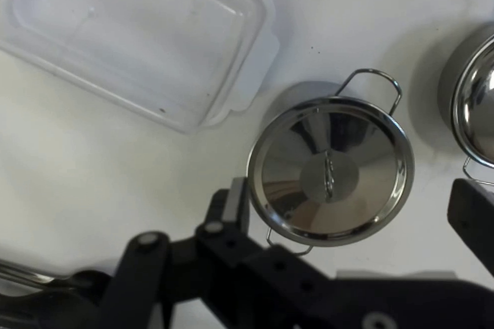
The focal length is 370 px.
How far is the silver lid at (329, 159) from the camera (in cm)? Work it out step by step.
True size ≈ 9.0 cm
Endpoints: (319, 97), (344, 244)
Size in the image = sqrt((344 - 319)^2 + (244 - 97)^2) = 149 px
Distance from the camera = focal length * true size / size in the image = 370 * 9.0 / 149 = 22.3 cm
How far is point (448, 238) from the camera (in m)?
0.32
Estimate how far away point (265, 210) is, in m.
0.22
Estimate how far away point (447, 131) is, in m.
0.28
